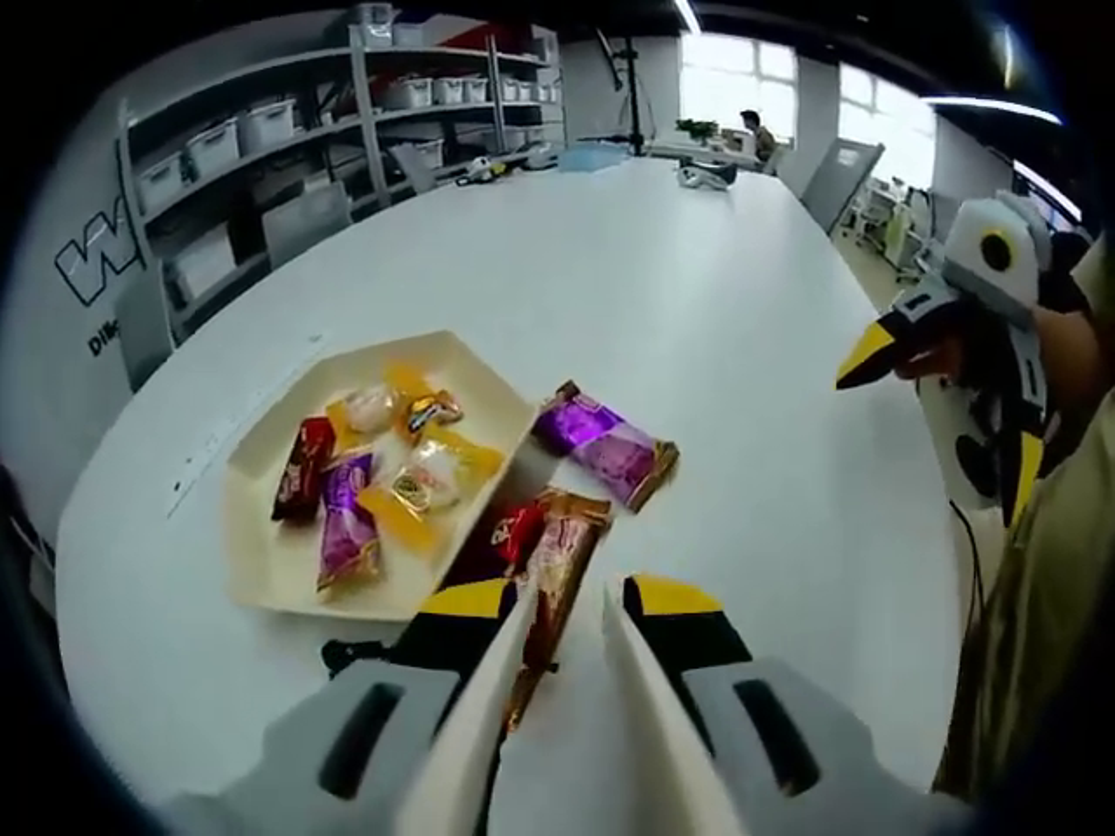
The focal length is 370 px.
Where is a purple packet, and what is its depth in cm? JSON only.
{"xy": [579, 427], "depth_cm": 19.7}
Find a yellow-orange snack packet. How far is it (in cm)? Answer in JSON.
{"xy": [446, 469], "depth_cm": 17.5}
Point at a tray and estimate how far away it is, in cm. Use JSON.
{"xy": [272, 556], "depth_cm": 15.5}
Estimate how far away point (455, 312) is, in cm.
33.8
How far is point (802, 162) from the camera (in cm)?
327.8
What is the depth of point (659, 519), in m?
0.17
